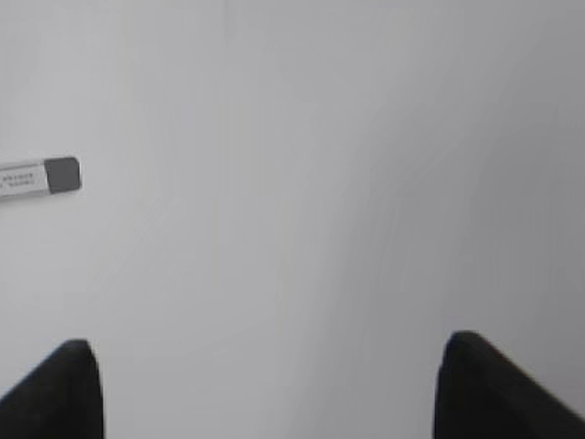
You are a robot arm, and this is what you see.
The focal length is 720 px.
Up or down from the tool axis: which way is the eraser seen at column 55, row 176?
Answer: down
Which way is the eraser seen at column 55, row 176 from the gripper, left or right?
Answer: left
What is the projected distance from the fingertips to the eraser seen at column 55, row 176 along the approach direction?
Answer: 203 millimeters
